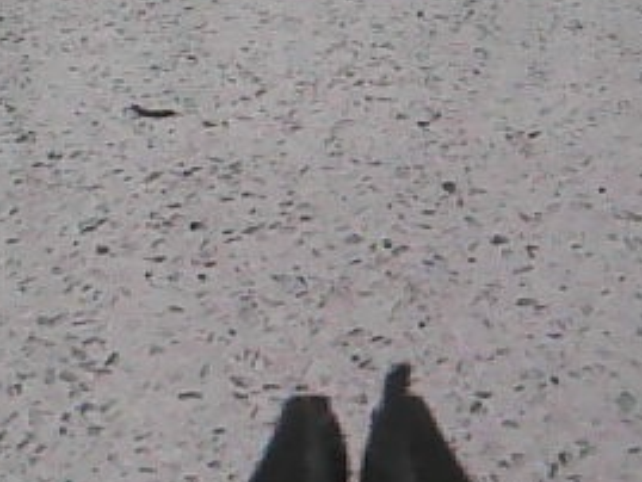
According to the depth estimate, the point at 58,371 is 192 millimeters from the camera.
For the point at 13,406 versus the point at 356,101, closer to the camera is the point at 13,406.
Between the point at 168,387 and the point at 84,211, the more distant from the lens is the point at 84,211.
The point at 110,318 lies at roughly 201 millimeters from the camera.
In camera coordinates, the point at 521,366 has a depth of 189 millimeters.
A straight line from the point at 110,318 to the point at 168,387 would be 20 millimeters long.
